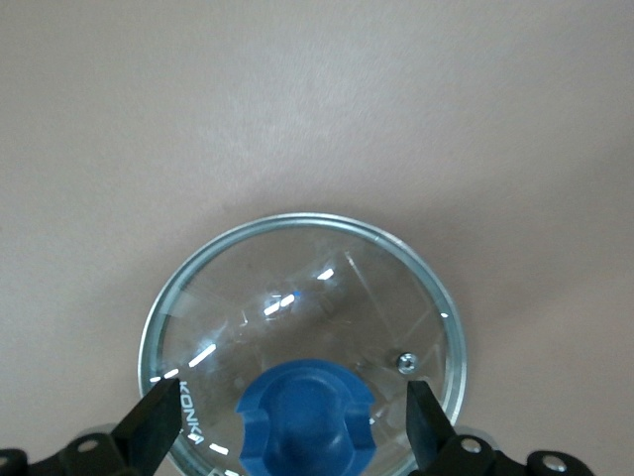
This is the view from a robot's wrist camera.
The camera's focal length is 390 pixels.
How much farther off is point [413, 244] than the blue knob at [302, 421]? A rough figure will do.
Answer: The gap is 0.04 m.
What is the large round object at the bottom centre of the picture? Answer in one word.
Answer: Lid
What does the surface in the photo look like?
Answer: It is a plain, smooth, light greyish-beige surface.
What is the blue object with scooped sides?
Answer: A lid's knob handle
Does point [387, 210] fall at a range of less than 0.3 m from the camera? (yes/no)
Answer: yes
